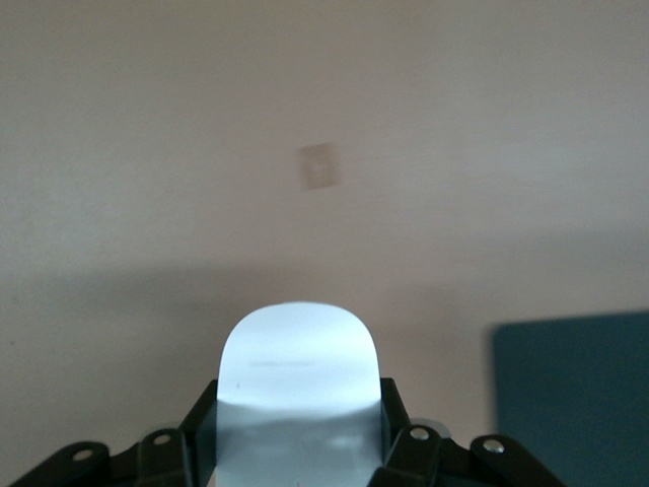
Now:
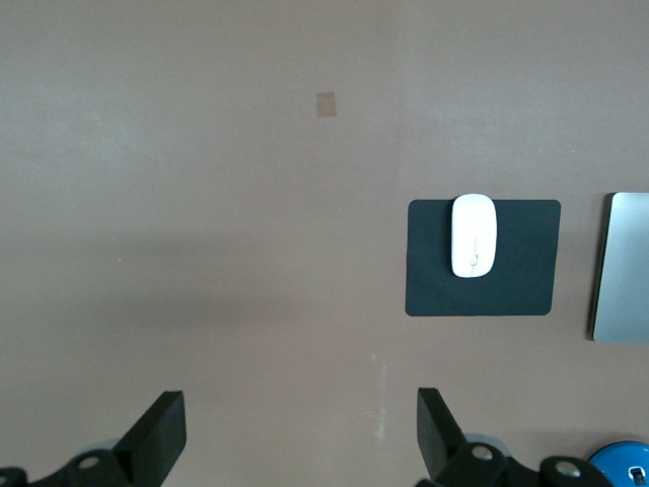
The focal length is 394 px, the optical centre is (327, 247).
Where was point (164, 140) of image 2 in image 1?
[29, 259]
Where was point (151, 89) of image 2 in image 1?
out of view
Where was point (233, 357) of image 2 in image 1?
out of view
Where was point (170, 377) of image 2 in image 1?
out of view
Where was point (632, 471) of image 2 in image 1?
out of view
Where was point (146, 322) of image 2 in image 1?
out of view
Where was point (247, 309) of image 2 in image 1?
out of view
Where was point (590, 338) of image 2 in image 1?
out of view
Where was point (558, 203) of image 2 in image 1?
out of view
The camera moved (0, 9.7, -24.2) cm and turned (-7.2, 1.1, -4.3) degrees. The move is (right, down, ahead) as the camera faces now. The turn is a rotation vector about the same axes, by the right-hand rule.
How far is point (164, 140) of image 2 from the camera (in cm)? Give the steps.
In image 1: (29, 259)
Lens distortion: small
Without the rotation = (29, 259) rotated by (7.2, -1.1, 4.3) degrees = (16, 186)
Shift in x = 16 − 164 = -148 px
Pixels from centre = 16 − 327 = -311 px
Depth = (focal length × move right − pixels from centre × move ahead) / shift = (394 × 0 − (-311) × (-24.2)) / (-148) = (0 − 7526.2) / (-148) = -7526.2 / (-148) = 50.9 cm
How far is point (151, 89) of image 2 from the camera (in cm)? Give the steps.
In image 1: out of view, so can't triangulate
Depth ≈ 49.5 cm
